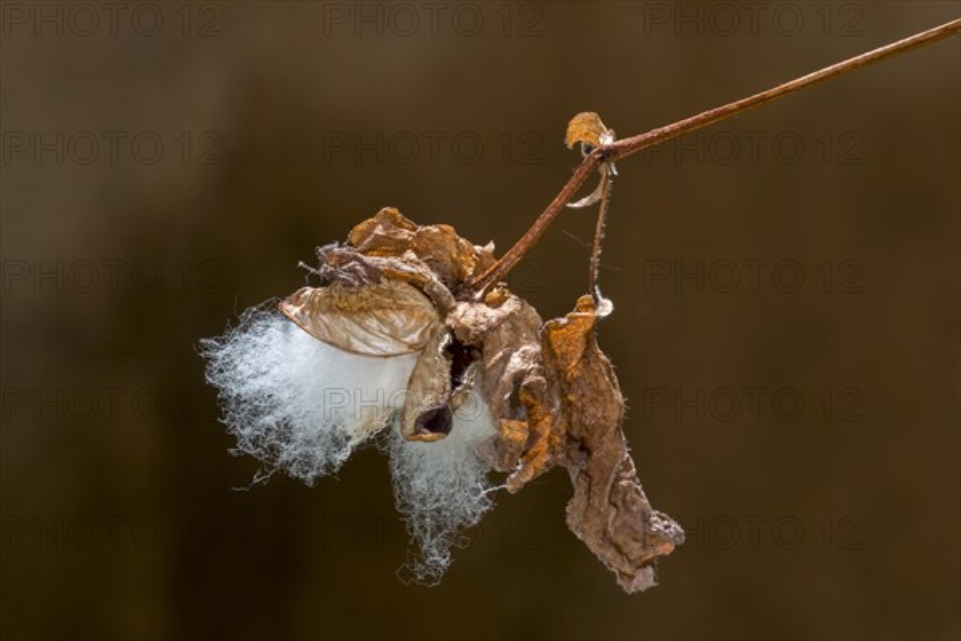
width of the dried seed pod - 46 millimeters
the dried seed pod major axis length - 78 millimeters
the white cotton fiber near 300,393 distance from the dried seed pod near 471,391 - 33 millimeters
